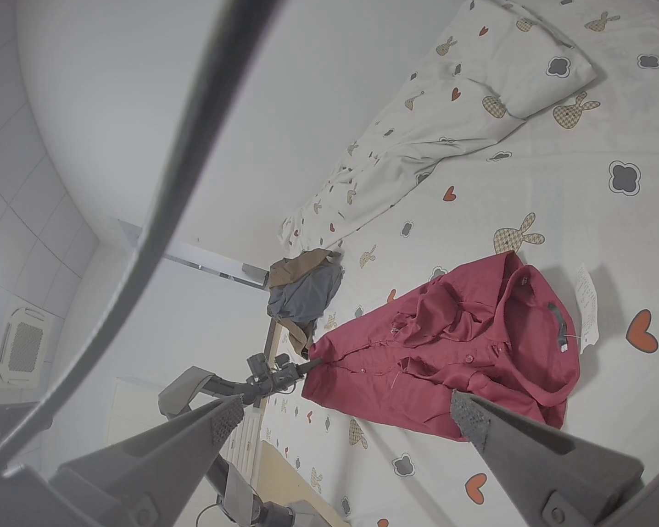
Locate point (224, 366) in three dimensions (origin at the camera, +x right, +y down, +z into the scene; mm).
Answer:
(-1519, 1429, 3074)

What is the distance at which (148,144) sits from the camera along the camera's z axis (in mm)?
1258

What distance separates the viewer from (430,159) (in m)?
0.54

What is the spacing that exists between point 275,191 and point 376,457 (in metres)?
1.54

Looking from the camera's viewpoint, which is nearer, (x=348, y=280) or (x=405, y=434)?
(x=405, y=434)

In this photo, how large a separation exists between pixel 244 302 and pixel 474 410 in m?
3.87

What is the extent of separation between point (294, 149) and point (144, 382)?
3.25m

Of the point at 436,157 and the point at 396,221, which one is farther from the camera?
the point at 396,221

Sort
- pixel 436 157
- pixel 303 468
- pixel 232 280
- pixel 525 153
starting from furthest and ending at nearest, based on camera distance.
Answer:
1. pixel 232 280
2. pixel 303 468
3. pixel 436 157
4. pixel 525 153

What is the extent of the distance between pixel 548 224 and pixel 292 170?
1.33 m

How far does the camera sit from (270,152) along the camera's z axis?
1.28 metres

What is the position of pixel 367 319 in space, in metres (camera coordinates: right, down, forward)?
(0.090, 0.134, 0.557)

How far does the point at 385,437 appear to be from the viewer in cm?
38.5

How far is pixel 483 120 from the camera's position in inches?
14.30

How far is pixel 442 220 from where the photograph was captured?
0.47 metres

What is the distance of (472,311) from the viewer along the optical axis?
12.51 inches

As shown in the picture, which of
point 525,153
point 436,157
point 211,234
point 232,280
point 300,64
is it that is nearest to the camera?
point 525,153

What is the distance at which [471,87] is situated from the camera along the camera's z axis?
403mm

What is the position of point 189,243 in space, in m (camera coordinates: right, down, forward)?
(-1.545, -0.233, 2.443)

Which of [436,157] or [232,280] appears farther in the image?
[232,280]

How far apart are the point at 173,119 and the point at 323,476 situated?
172.6 centimetres

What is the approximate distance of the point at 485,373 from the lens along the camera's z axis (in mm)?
246

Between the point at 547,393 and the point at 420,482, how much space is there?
0.26 m
